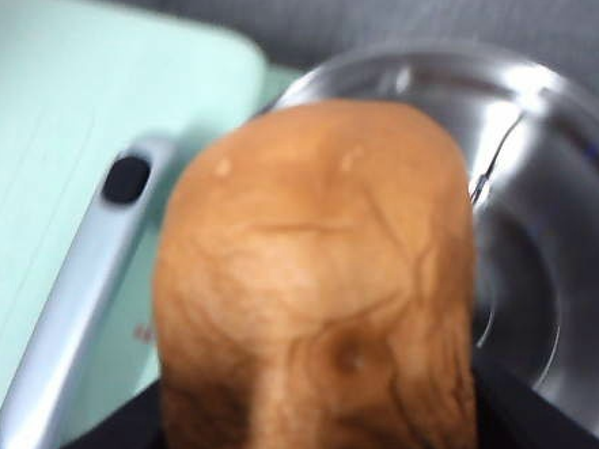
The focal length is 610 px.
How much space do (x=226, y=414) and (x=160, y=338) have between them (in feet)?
0.048

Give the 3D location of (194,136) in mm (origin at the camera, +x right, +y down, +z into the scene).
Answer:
(-45, -38, 265)

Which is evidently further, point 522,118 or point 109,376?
point 109,376

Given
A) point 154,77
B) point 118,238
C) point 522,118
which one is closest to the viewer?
point 522,118

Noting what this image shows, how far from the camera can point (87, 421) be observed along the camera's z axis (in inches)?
9.30

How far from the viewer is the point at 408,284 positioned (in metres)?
0.078

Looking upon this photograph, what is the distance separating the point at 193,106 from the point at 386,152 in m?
0.198

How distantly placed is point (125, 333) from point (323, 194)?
0.187 m

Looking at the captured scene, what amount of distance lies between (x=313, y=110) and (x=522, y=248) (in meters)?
0.153

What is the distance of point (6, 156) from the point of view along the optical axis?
11.25 inches

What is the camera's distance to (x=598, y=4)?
345mm

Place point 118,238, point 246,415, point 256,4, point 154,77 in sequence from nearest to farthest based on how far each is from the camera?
point 246,415
point 118,238
point 154,77
point 256,4

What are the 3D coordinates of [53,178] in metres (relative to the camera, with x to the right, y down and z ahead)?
(-0.108, -0.020, 0.277)

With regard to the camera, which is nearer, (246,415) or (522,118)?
(246,415)

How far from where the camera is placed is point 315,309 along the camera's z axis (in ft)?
0.247

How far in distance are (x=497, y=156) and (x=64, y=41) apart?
0.686ft

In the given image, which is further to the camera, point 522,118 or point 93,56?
point 93,56

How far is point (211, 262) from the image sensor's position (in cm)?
7.8

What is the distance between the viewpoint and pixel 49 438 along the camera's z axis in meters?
0.219

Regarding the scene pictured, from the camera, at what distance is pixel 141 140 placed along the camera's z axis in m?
0.235

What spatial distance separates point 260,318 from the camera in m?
0.075

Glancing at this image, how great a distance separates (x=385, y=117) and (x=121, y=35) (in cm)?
23.0

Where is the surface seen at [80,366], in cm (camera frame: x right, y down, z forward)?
(-7.8, 5.1, 22.4)
